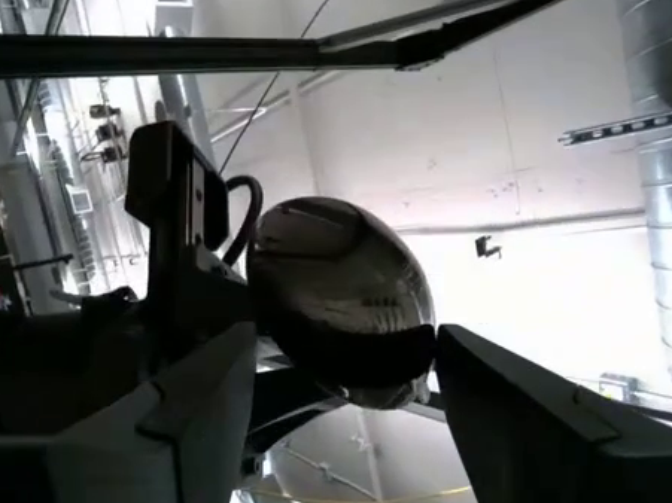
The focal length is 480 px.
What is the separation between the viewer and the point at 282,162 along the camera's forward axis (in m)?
3.320

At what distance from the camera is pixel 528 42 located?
6.612ft

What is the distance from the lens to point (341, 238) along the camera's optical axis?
122 mm

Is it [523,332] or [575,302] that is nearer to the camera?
[575,302]

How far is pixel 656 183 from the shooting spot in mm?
1518

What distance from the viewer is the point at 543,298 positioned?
2.275 meters

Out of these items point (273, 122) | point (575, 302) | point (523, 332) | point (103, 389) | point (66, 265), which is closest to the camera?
point (103, 389)

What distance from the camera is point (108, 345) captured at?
14.9cm

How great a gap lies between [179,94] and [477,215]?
213.8 centimetres

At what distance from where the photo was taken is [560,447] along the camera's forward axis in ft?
0.212

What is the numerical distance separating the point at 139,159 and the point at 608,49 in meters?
2.078

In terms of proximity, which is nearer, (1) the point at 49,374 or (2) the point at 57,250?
(1) the point at 49,374

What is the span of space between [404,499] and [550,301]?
1.785 m

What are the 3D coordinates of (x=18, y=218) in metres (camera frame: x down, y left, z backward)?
(-0.337, 3.173, -4.599)

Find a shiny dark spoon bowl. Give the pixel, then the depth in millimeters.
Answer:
[343,311], 111 millimeters

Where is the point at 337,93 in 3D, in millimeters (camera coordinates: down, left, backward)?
(-911, -3, -2804)

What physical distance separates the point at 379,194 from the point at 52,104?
397.9 cm

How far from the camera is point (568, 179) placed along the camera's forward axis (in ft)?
6.723
